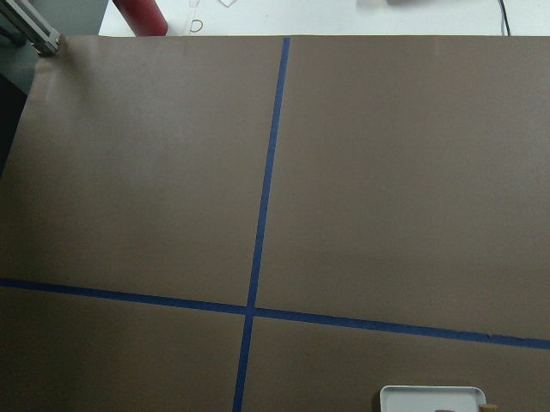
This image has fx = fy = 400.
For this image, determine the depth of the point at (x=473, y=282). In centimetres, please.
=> 44.8
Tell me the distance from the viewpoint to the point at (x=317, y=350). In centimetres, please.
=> 44.7
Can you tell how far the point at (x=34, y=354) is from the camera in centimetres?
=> 48.6
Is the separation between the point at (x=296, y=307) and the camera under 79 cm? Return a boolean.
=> true
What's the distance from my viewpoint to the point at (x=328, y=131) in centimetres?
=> 53.0
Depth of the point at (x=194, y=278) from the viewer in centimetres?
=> 49.1
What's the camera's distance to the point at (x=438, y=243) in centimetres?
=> 46.7
